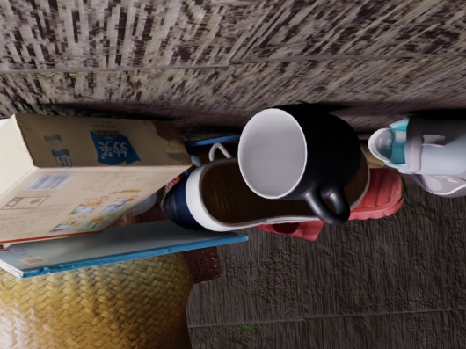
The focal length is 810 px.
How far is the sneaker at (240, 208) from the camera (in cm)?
96.6
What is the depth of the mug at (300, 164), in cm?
77.1
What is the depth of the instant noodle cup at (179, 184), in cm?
107.1
